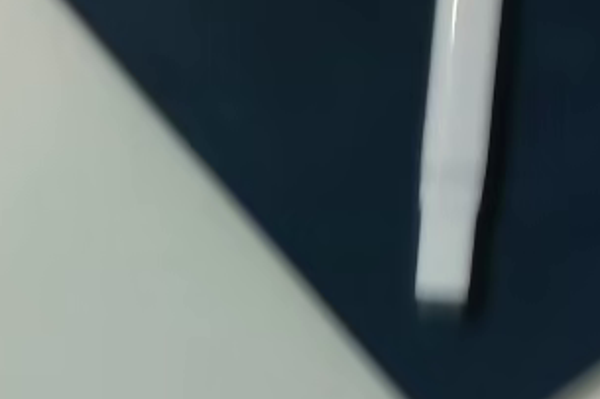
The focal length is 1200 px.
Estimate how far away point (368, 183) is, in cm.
32.1
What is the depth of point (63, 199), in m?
0.345
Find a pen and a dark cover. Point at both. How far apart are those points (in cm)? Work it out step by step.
Pen: at (463, 89), depth ≈ 30.3 cm
Dark cover: at (351, 89), depth ≈ 31.8 cm
Gap in the image plane ≈ 2.6 cm
Depth gap = 31.8 − 30.3 = 1.5 cm
Distance = √(gap in the image plane² + depth gap²) = √(2.6² + 1.5²) = 3.0 cm
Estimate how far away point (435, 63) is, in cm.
30.8
